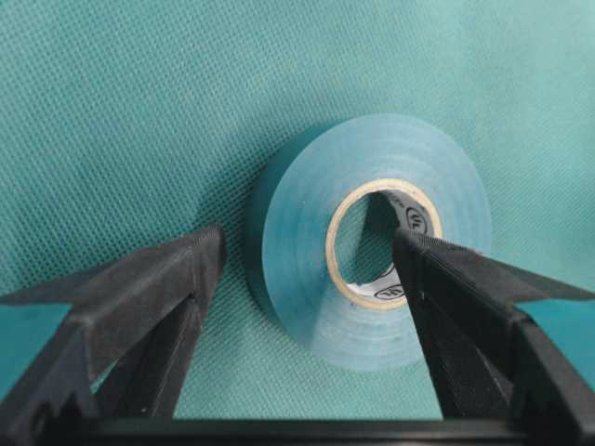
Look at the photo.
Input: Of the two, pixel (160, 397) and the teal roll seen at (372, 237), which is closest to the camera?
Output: Pixel (160, 397).
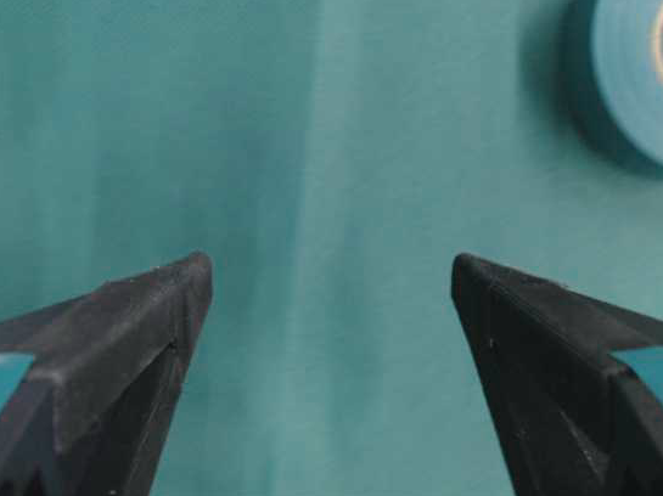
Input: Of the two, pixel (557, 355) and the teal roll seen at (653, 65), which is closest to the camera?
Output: Pixel (557, 355).
